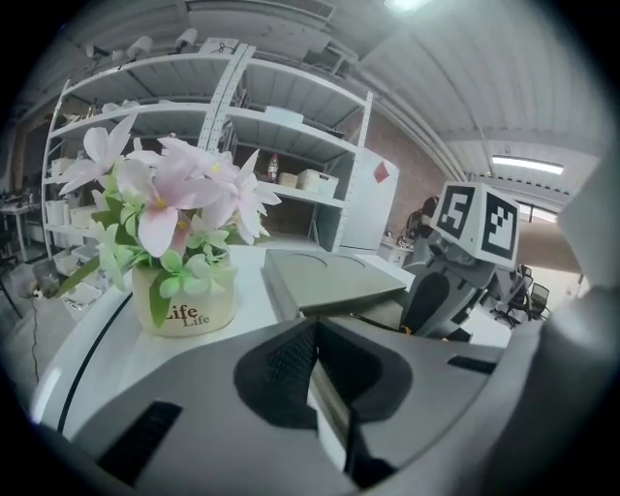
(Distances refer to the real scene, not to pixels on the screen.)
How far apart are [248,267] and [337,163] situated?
129.9cm

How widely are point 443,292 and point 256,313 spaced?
25.0cm

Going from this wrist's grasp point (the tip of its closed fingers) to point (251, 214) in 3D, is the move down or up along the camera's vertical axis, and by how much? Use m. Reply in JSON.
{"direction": "up", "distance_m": 0.080}

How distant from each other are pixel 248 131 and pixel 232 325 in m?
1.246

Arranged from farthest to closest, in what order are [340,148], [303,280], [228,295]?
[340,148] → [303,280] → [228,295]

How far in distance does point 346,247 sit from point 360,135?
0.920 m

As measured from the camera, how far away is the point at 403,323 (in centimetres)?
16.4

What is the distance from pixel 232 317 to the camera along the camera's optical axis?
0.157 metres

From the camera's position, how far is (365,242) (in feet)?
4.387

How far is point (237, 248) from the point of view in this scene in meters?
0.392

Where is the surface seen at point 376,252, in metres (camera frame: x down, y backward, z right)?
(0.047, -1.427, 0.659)

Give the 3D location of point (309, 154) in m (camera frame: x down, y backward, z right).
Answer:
(-0.881, -1.243, -0.023)

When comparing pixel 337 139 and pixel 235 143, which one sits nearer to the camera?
pixel 337 139

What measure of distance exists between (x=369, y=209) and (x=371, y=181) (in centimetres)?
24.3

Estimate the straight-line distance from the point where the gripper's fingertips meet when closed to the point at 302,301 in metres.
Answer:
0.048

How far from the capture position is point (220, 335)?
0.435 ft

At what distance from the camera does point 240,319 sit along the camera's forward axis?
16.5 cm

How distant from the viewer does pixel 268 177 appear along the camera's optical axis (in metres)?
0.898

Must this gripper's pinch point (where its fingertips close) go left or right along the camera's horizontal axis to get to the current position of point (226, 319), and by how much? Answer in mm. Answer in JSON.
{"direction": "left", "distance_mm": 107}

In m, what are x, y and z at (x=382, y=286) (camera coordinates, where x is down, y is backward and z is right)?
(0.067, -0.236, 0.122)

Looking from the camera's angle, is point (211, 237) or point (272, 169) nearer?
point (211, 237)

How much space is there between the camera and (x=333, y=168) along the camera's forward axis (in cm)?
131.5

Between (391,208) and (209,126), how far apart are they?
94.02 inches

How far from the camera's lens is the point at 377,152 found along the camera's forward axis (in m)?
1.701

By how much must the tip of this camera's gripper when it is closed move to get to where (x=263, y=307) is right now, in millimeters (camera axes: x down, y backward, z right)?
(33, -88, -79)

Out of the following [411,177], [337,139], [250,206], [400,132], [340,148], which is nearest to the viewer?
[250,206]
